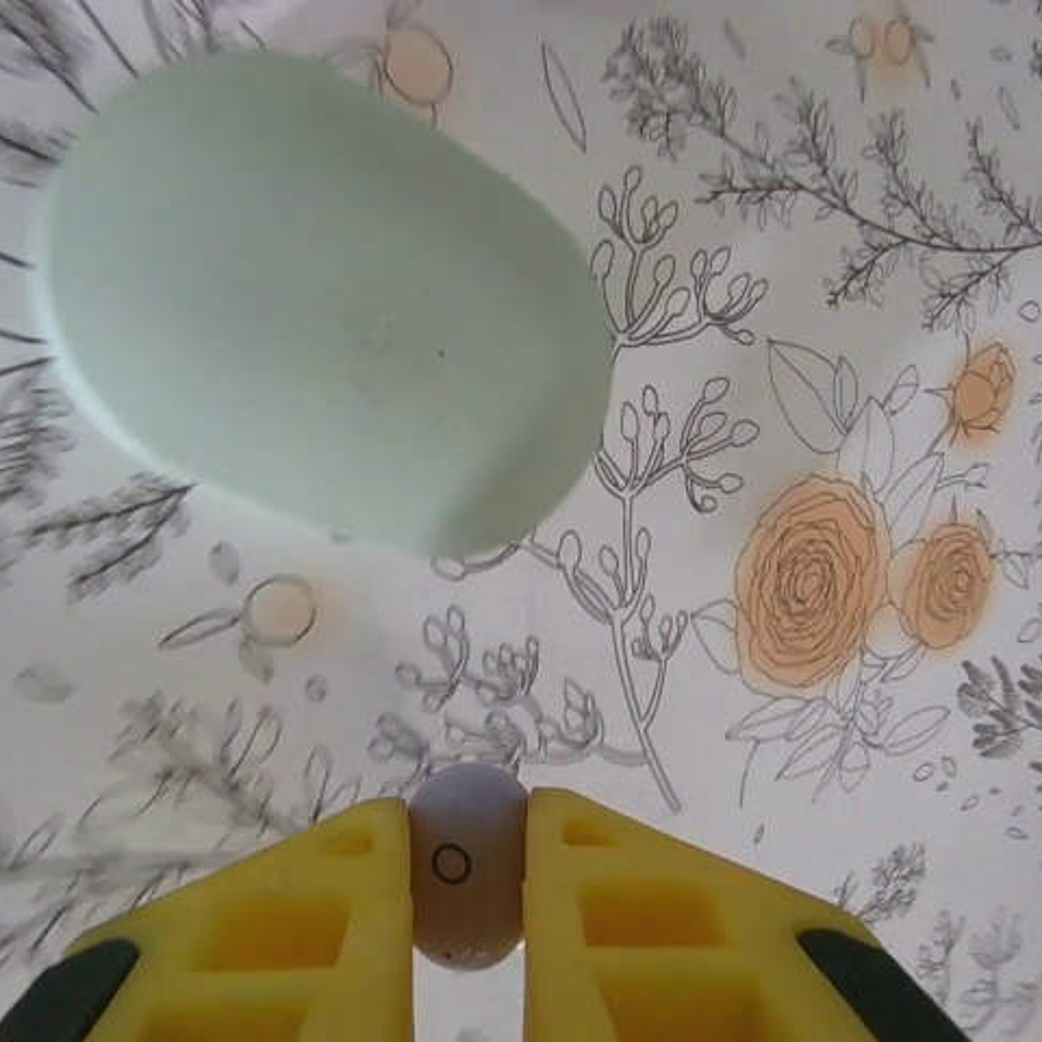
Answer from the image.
To slip past the closed pale mint-green pebble-shaped case at x=320, y=324 without contact, should the gripper travel along the left or right part of the frame?
right
A card covers exactly one half of the image, left or right. Which half must it be if the part of the closed pale mint-green pebble-shaped case at x=320, y=324 is showing?
right
